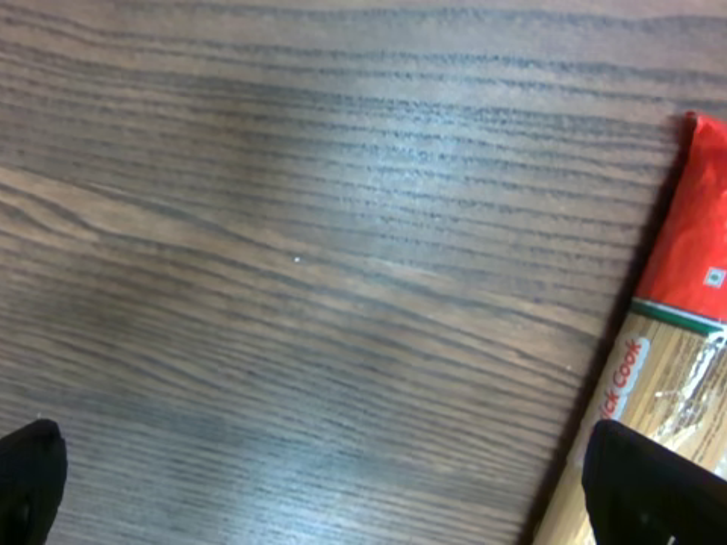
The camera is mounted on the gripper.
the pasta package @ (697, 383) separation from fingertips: 6 in.
